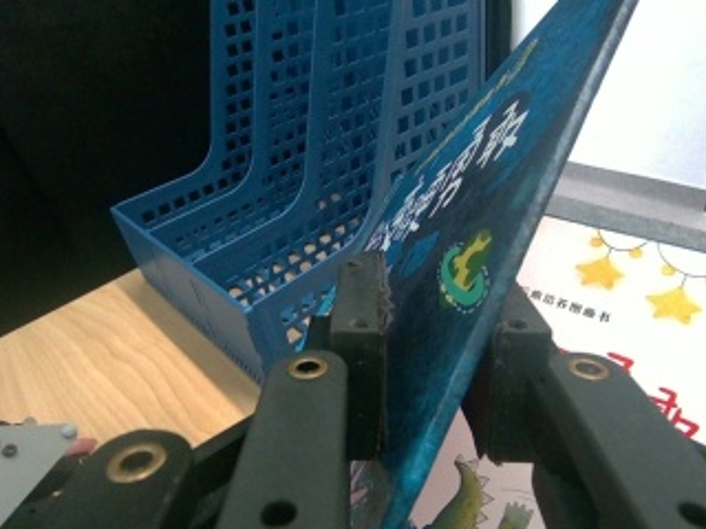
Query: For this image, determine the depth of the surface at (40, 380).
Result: 417mm.
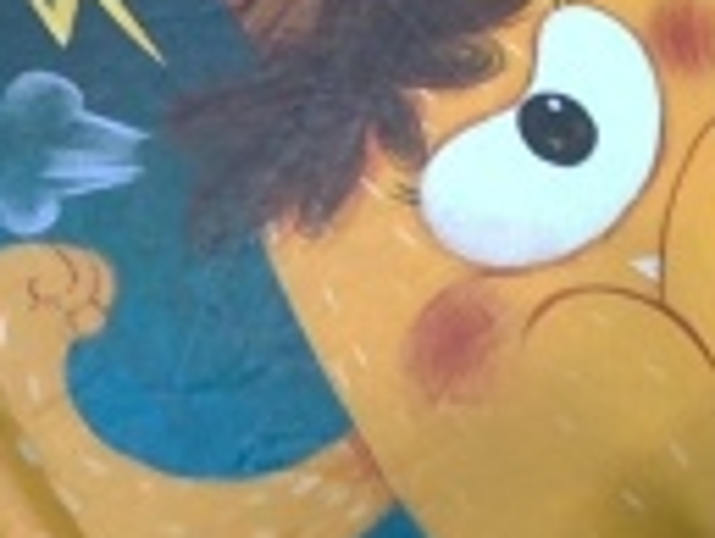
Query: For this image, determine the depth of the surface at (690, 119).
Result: 119mm.
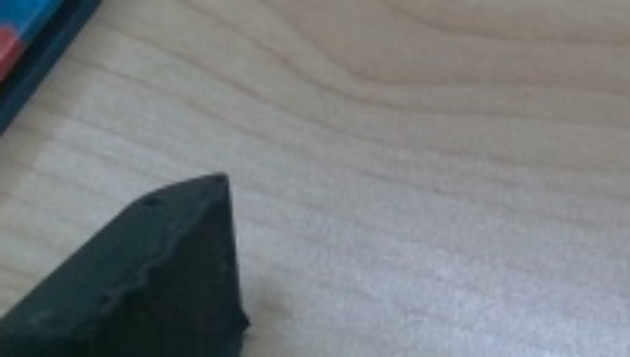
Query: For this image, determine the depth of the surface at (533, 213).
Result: 110mm.
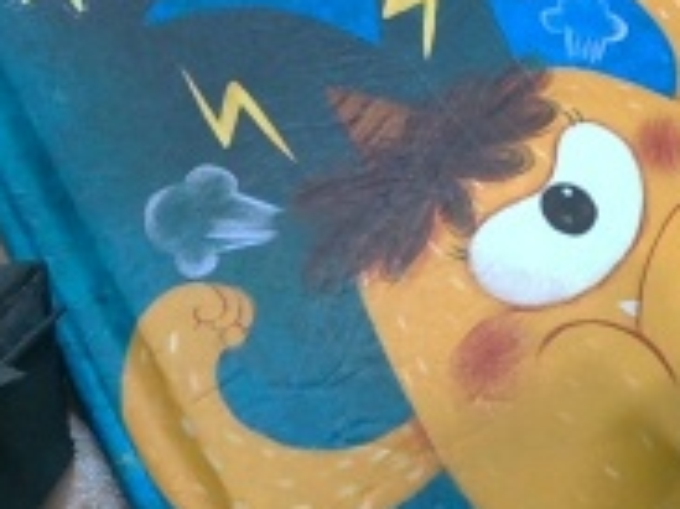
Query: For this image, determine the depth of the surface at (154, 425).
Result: 90mm.
